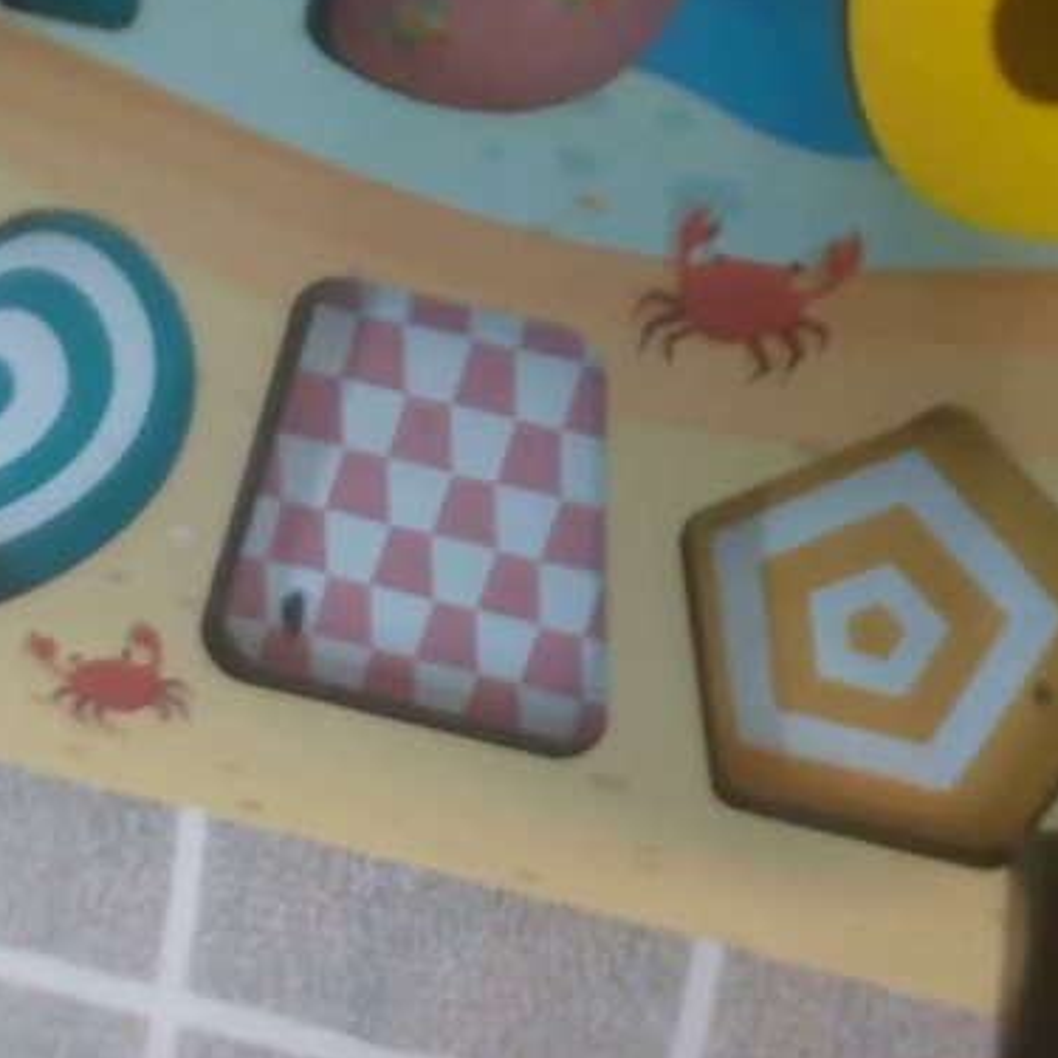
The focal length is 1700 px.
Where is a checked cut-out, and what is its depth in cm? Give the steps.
Pixel: (430, 517)
Opposite edges: (393, 714), (493, 311)
Apparent span = sqrt((493 - 393)^2 + (714 - 311)^2) = 415 px
Real span ≈ 3.6 cm
Distance = focal length * real span / apparent span = 1700 * 3.6 / 415 = 14.7 cm
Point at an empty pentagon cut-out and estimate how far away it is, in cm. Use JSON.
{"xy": [898, 630], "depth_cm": 13.5}
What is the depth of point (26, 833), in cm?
16.0
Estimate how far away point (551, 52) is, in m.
0.13
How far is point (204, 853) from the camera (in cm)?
15.7
